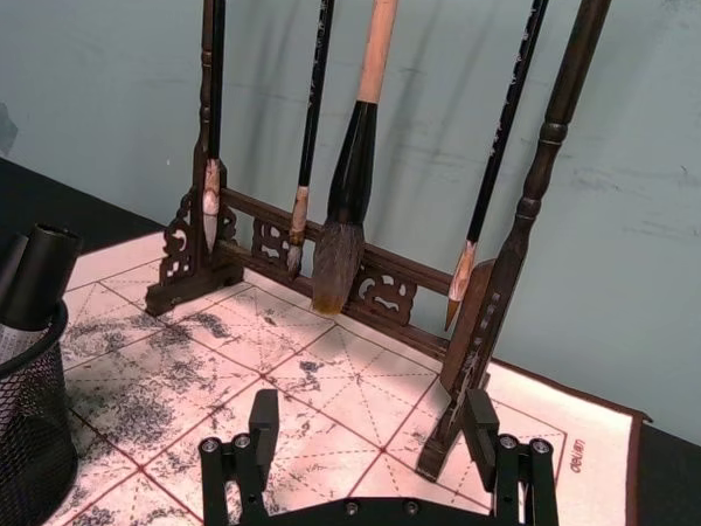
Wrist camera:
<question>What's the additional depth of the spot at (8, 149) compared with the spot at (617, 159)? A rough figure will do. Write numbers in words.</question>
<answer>Thirty-three centimetres</answer>
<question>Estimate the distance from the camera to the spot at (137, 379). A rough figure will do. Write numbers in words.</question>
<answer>Thirty-two centimetres</answer>
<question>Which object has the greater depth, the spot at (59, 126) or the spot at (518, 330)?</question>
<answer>The spot at (59, 126)</answer>
